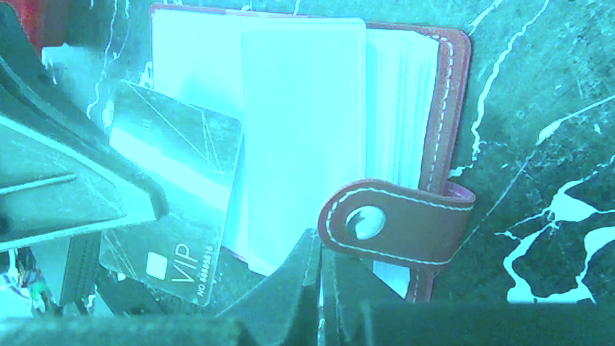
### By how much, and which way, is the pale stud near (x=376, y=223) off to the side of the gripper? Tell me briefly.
1.4 centimeters right.

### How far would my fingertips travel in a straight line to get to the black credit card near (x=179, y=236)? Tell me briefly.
Looks like 7.7 centimeters.

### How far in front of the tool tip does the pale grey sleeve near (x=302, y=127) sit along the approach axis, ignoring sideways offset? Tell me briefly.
2.9 centimeters in the pointing direction.

